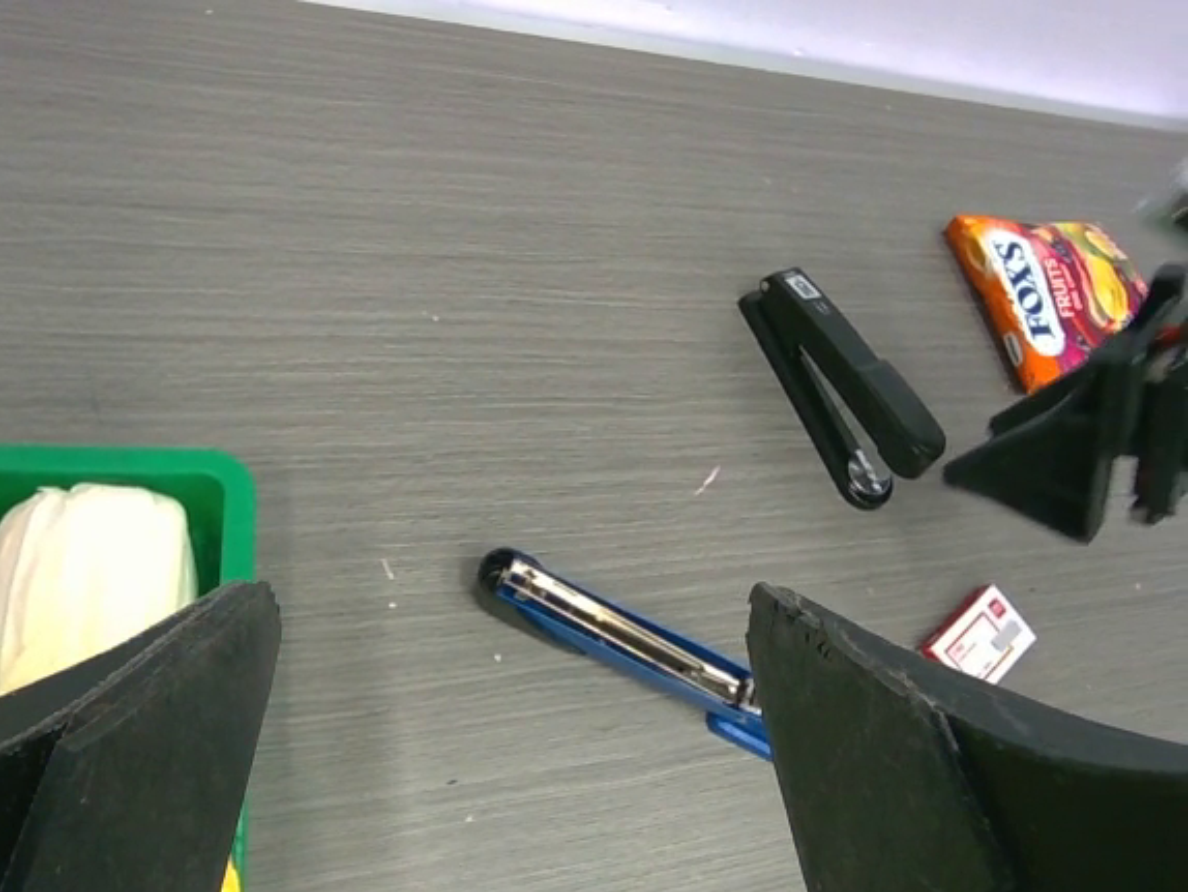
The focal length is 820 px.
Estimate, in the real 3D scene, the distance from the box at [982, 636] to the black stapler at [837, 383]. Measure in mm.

165 millimetres

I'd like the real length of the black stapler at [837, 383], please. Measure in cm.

14 centimetres

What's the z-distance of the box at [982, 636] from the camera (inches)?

18 inches

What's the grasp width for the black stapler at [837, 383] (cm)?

5 centimetres

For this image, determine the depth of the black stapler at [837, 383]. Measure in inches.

18 inches

